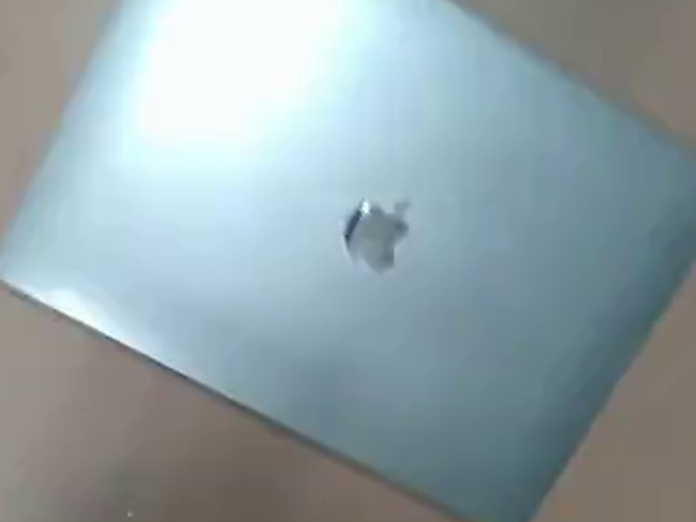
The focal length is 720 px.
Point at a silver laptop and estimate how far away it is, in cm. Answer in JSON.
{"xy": [317, 191], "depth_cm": 34.1}
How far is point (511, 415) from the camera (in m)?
0.369
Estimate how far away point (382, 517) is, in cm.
38.2
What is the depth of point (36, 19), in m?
0.325
